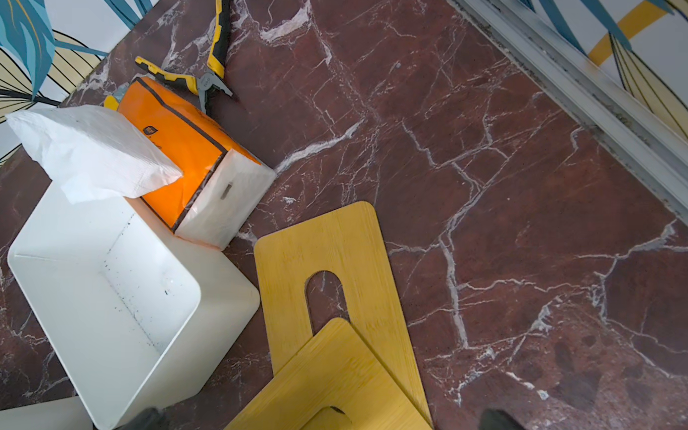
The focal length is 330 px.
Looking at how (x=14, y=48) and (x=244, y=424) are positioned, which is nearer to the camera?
(x=244, y=424)

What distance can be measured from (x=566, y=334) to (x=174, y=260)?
28.9cm

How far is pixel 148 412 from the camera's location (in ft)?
0.285

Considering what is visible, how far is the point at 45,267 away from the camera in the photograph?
0.318 meters

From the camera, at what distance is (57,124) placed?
0.756ft

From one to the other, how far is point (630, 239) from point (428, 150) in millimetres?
154

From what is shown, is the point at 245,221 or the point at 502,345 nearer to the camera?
the point at 502,345

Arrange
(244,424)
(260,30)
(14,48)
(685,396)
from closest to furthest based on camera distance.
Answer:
(685,396) < (244,424) < (260,30) < (14,48)

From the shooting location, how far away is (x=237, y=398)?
11.79 inches

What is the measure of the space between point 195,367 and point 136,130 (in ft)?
0.655

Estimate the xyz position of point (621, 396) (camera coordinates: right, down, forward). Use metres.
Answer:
(0.182, 0.113, 0.228)

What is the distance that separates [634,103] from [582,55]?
0.060 m

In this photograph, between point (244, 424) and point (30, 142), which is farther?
point (244, 424)

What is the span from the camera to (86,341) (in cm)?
28.0

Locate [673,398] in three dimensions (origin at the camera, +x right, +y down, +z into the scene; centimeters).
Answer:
(20.7, 10.9, 22.2)

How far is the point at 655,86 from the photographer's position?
29.4 cm

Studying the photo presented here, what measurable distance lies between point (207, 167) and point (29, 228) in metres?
0.201

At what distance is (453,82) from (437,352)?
0.715 feet

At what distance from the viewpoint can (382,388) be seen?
26.5 cm

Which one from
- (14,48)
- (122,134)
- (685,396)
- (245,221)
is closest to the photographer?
(685,396)

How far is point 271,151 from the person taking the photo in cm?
35.3

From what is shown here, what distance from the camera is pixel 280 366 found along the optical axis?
0.963ft

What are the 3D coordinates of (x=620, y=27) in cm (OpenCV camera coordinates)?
(21.5, -13.6, 29.0)
